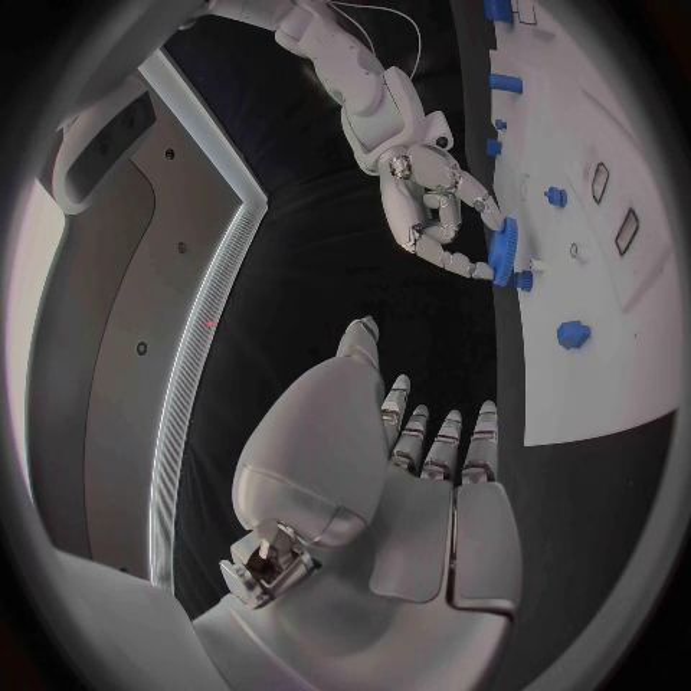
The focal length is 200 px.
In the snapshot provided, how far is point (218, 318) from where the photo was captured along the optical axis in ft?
3.816

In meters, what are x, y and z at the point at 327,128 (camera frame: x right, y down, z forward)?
(-0.155, -1.185, 1.013)

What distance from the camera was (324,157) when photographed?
1172mm

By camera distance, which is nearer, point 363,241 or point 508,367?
point 508,367

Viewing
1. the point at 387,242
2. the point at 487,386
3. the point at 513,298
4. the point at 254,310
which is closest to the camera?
the point at 513,298

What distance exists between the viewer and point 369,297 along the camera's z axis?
727 mm

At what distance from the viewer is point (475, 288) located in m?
0.561

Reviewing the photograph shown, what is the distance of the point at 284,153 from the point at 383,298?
1366mm

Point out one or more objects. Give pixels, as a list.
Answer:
- empty palm (418, 497)

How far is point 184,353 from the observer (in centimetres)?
100.3

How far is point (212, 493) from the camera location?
0.724 metres

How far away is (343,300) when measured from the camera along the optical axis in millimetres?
778

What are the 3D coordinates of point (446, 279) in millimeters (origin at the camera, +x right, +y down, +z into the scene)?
(334, -181, 611)

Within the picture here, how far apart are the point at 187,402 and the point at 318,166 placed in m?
1.625

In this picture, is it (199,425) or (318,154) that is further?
(318,154)

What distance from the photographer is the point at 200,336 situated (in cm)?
108.0

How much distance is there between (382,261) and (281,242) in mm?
748

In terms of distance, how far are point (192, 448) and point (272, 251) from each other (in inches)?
44.63
